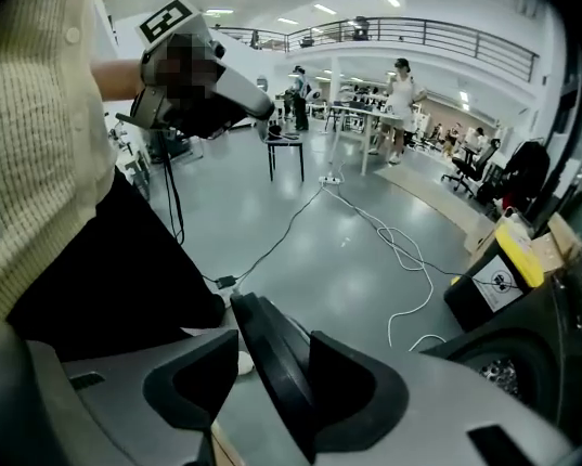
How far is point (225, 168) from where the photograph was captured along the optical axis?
2.133m

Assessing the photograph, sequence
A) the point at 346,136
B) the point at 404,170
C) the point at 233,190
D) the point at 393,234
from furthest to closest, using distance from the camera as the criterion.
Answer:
the point at 404,170
the point at 346,136
the point at 233,190
the point at 393,234

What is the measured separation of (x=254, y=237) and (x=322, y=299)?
627mm

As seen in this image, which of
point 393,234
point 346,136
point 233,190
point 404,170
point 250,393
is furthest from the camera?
point 404,170

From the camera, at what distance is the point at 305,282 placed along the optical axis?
90.0 centimetres

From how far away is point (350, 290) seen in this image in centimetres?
86.9

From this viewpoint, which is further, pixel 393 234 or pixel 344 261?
pixel 393 234

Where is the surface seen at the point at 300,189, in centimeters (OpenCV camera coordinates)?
(10.3, -45.3, 167.5)

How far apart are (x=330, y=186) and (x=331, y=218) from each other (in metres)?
0.558

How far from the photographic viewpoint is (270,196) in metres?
1.550

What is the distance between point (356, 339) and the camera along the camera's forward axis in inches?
26.56

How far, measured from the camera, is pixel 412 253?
1099 mm

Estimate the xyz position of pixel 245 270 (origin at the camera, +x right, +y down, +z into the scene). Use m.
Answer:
(-0.274, 0.224, 0.938)

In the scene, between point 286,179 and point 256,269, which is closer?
point 256,269

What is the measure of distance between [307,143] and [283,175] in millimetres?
1585

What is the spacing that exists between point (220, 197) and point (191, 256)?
756mm

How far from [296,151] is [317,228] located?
1909mm

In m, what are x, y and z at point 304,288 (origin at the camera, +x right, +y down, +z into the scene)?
(0.075, 0.308, 0.869)

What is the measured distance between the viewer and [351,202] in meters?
1.539

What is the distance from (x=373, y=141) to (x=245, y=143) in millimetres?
2595

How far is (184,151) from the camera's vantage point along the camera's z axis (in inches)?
114.64

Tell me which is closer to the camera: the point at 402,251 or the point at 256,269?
the point at 256,269

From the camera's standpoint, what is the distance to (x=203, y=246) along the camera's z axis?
3.509 feet
